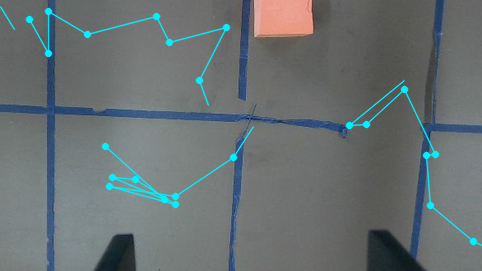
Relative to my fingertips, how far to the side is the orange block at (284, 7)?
Right: 55 millimetres

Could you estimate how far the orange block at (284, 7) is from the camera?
414 millimetres

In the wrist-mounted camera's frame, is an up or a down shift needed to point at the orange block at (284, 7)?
Up

